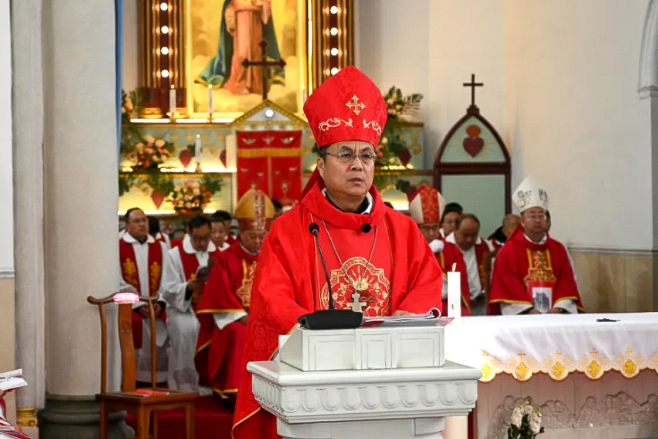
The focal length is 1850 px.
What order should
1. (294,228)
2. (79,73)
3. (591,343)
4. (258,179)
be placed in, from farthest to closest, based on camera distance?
(258,179), (79,73), (591,343), (294,228)

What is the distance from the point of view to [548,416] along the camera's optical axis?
9.24 metres

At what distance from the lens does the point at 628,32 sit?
1567cm

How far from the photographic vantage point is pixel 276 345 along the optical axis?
6.07 m

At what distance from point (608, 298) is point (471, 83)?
6150 mm

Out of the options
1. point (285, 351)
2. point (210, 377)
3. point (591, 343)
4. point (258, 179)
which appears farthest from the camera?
point (258, 179)

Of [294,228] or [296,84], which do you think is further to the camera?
[296,84]

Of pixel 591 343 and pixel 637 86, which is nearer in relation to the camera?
pixel 591 343

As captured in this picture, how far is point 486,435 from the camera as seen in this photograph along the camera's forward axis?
29.5ft

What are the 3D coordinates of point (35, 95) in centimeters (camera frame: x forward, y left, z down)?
(1014, 160, -68)

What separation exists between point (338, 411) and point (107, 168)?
633 centimetres

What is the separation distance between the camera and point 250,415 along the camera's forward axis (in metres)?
6.23

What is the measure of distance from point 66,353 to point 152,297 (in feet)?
2.22

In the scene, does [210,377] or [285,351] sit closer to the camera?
[285,351]

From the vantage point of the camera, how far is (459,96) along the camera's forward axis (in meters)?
23.4

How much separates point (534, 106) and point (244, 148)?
11.3 ft

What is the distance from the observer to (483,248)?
1586 cm

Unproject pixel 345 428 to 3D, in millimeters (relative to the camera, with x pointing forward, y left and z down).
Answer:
(4482, -39, 506)

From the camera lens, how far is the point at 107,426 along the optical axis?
398 inches

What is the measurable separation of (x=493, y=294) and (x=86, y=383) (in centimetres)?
340

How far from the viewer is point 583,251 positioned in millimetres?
17534

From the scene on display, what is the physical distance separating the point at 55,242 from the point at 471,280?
5.68 meters

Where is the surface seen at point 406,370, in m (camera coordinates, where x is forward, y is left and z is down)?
(4.44, -0.18, 0.36)
